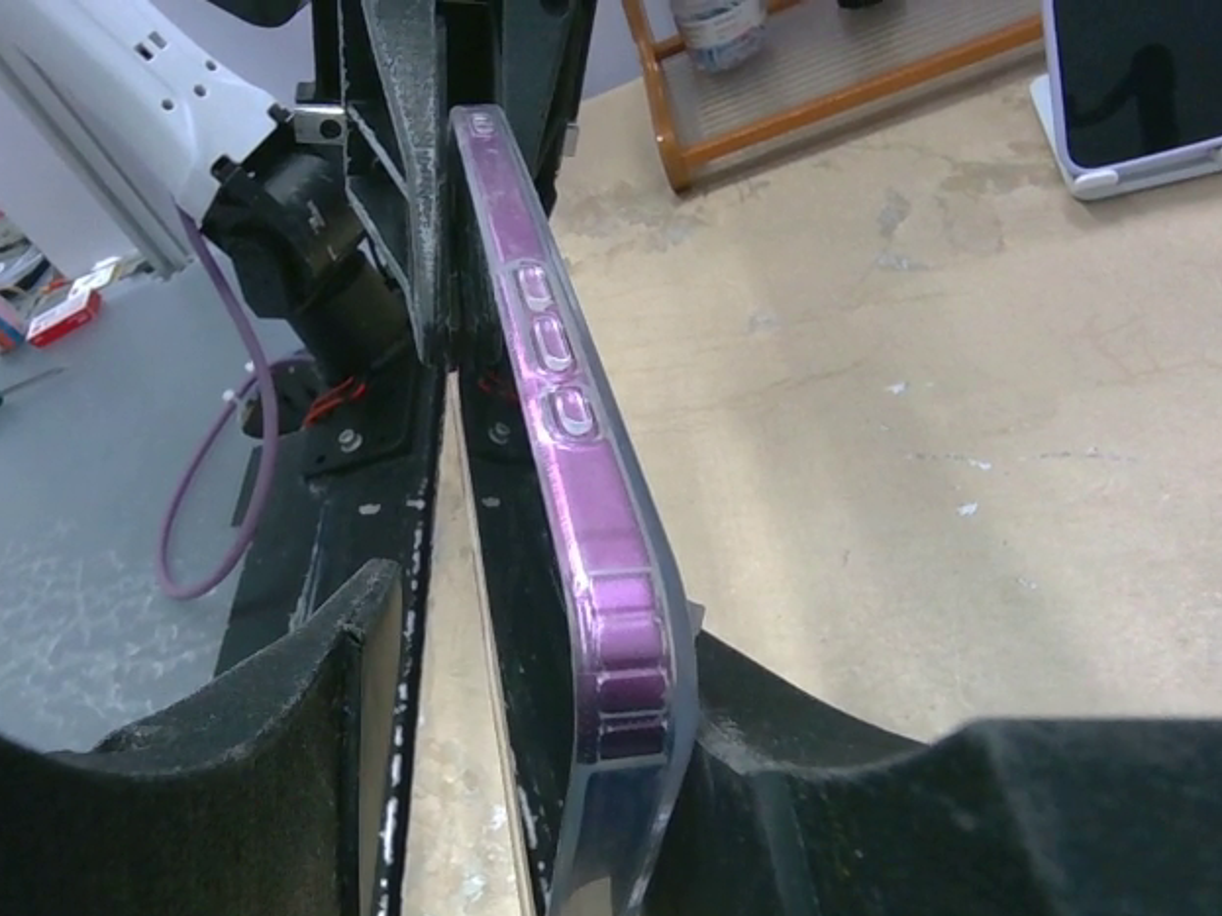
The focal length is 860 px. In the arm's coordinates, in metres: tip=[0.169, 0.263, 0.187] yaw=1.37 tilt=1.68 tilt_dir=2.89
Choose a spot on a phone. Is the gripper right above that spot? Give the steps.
Phone: pixel (597, 656)
Going straight down, the gripper lands at: (741, 908)
Error right in the image ≈ 0.030 m (measured parallel to the ground, though from here the point appears left of the landing spot)
Error up in the image ≈ -0.053 m (measured parallel to the ground, though from here the point appears above the landing spot)
Image right, in the arm's axes = (cos(yaw), sin(yaw)) = (cos(1.37), sin(1.37)) = (0.199, 0.980)
Image up, in the arm's axes = (-sin(yaw), cos(yaw)) = (-0.980, 0.199)
Move = error right × image right + error up × image up = 0.030 × (0.199, 0.980) + (-0.053) × (-0.980, 0.199) = (0.058, 0.019) m
New position = tip + move = (0.169, 0.263) + (0.058, 0.019) = (0.227, 0.282) m
Length of the move = √(0.058² + 0.019²) = 0.061 m
Lined up (within 0.02 m)? 0.061 ≥ 0.02, so no
